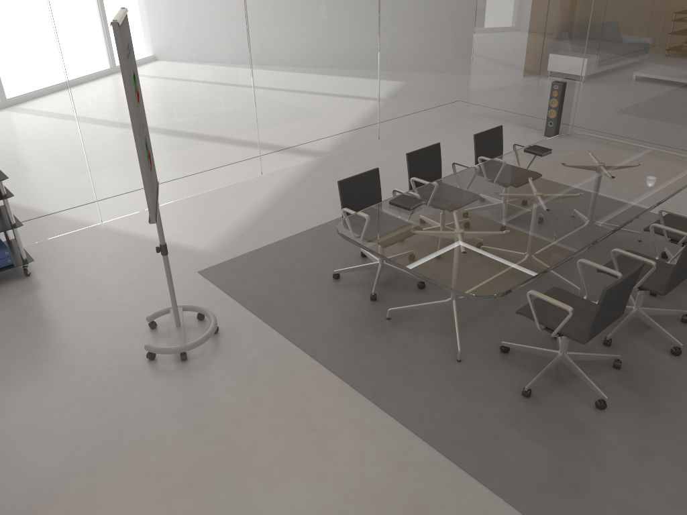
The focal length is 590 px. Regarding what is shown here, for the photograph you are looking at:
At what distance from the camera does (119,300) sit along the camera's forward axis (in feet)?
15.0

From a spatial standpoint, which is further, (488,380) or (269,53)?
(269,53)

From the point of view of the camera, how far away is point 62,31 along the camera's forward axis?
16.4 ft

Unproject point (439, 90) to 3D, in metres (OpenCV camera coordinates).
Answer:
(1.36, -2.35, 8.40)

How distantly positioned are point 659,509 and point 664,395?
0.87 m

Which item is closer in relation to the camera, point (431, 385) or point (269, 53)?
point (431, 385)

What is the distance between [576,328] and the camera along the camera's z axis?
3.39 m

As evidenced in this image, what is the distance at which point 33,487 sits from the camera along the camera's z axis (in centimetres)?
303

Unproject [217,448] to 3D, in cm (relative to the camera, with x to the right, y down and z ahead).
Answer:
(-68, 104, 323)

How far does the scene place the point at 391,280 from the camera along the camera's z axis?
472 cm

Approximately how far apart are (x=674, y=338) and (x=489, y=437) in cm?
154

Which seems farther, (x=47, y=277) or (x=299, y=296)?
(x=47, y=277)

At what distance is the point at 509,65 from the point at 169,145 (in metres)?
4.83

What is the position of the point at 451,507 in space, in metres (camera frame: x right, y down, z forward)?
(0.52, 1.20, 2.86)

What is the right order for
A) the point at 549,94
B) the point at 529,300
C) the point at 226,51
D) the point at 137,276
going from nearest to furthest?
1. the point at 529,300
2. the point at 137,276
3. the point at 226,51
4. the point at 549,94

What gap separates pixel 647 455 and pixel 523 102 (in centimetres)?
607

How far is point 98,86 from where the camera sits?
535cm

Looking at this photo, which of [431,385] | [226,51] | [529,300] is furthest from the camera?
[226,51]

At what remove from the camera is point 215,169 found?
6449 millimetres

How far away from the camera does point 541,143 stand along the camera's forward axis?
17.6ft

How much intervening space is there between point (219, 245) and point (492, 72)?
5.11 metres

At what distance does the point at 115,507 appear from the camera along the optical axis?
2.91 metres

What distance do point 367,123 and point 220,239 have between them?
122 inches
